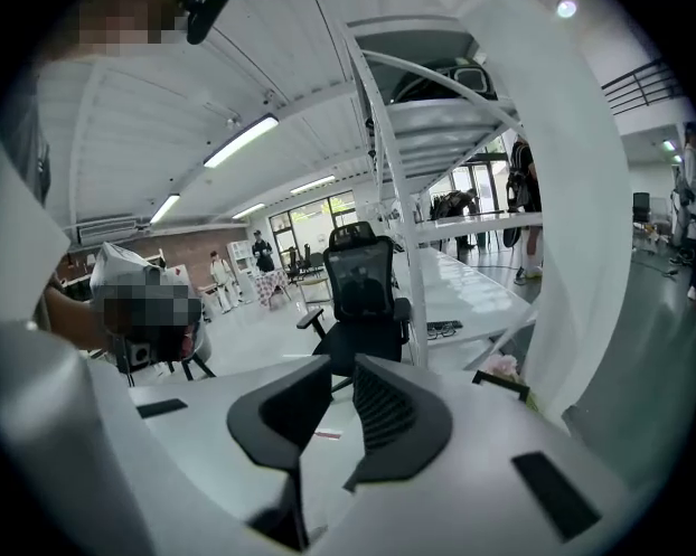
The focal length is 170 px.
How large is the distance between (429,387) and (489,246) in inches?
166.16

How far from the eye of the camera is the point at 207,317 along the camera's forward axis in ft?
10.70

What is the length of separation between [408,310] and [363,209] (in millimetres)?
3849

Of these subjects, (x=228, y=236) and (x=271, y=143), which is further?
(x=228, y=236)

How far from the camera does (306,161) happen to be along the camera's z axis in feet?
10.17

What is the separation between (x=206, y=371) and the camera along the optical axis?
0.86 m

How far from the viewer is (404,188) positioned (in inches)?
16.61

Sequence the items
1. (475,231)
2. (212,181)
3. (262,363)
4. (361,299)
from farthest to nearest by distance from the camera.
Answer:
(212,181) → (262,363) → (361,299) → (475,231)

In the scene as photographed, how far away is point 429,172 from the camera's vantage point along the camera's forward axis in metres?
1.19

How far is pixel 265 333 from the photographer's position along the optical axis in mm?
2303

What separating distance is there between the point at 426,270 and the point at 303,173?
3524 millimetres

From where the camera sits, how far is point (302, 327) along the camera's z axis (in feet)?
3.09

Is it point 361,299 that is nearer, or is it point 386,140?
point 386,140

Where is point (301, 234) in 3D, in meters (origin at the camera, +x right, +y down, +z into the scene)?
(-1.254, -1.176, 4.350)

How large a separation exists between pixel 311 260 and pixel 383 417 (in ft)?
14.71

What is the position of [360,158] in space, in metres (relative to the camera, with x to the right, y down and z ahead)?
(0.304, -2.739, 3.336)

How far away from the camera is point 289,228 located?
4348 millimetres

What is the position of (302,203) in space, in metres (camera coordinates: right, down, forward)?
(-1.225, -2.026, 4.212)

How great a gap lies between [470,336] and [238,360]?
7.542ft

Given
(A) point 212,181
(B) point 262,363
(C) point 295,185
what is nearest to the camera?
(B) point 262,363

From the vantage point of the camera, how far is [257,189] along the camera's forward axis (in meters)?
3.62

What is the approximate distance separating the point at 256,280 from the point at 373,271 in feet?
8.43

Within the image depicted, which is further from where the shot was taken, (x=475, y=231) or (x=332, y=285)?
(x=332, y=285)
